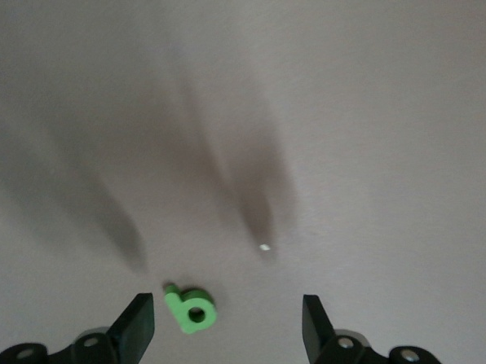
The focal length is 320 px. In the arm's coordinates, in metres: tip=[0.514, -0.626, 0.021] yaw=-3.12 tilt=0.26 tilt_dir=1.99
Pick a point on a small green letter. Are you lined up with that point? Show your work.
Small green letter: pixel (192, 309)
Where the gripper would land: (225, 286)
Offset right in the image ≈ -0.020 m
Offset up in the image ≈ -0.014 m
Image right, in the arm's axes = (cos(yaw), sin(yaw)) = (cos(-3.12), sin(-3.12)) = (-1.000, -0.022)
Image up, in the arm's axes = (-sin(yaw), cos(yaw)) = (0.022, -1.000)
Move = offset right × image right + offset up × image up = -0.020 × (-1.000, -0.022) + (-0.014) × (0.022, -1.000) = (0.020, 0.014) m
New position = tip + move = (0.514, -0.626) + (0.020, 0.014) = (0.534, -0.612) m
Length of the move = √(0.020² + 0.014²) = 0.024 m
Lined up (within 0.02 m)? 0.024 ≥ 0.02, so no
